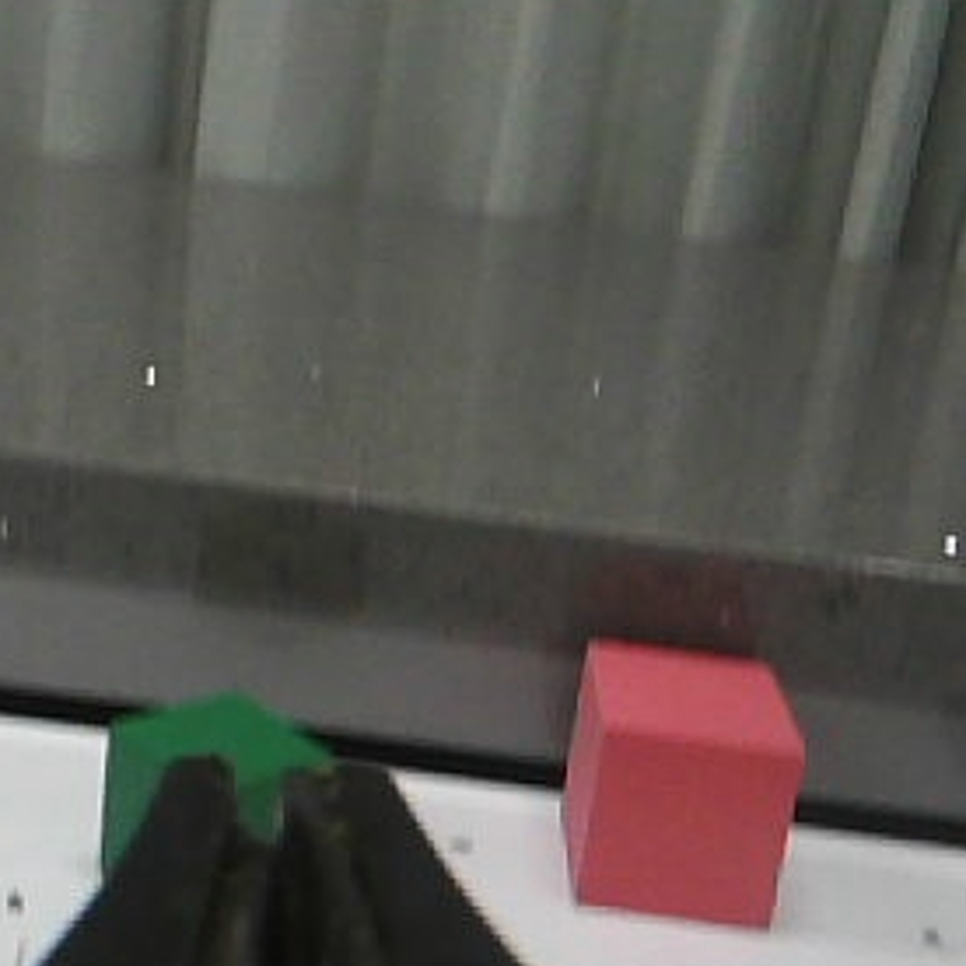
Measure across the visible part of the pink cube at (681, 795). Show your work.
Physical span: about 8.4 cm
Edges: (665, 915), (702, 655)
Span in pixels = sqrt((702 - 665)^2 + (915 - 655)^2) = 263 px
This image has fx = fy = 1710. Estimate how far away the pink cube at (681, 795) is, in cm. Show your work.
Depth = focal length * physical span / span in pixels = 1710 * 8.4 / 263 = 54.6 cm
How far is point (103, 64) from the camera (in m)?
1.184
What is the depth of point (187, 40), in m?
1.214
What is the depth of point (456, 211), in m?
1.148
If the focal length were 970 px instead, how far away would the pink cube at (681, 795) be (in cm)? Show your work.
Depth = focal length * physical span / span in pixels = 970 * 8.4 / 263 = 31.0 cm
